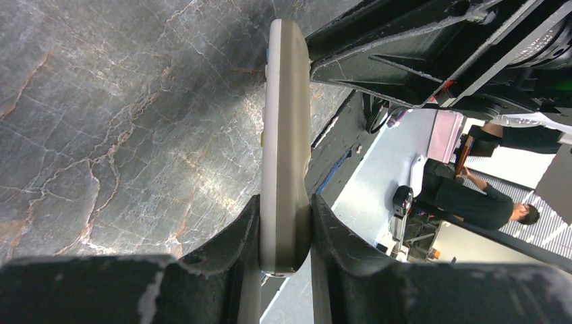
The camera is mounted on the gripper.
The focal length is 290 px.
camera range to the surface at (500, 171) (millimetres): 3384
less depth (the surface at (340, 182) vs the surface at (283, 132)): surface at (283, 132)
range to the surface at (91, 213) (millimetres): 130
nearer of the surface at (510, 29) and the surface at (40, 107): surface at (40, 107)
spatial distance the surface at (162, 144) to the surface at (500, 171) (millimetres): 4107
